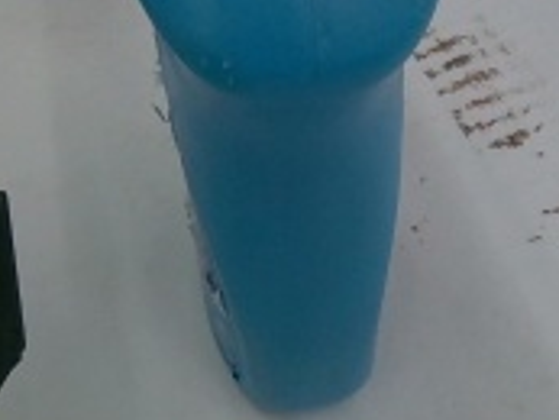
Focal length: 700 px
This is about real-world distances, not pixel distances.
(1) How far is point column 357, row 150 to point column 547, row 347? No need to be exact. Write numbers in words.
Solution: thirteen centimetres
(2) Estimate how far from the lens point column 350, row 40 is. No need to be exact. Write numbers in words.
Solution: nine centimetres
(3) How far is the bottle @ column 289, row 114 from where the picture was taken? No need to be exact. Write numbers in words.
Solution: ten centimetres
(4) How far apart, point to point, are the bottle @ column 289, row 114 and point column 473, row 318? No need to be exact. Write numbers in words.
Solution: fifteen centimetres
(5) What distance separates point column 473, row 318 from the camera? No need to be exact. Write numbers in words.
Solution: twenty-three centimetres
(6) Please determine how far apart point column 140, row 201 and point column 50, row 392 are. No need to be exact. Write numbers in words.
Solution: seven centimetres
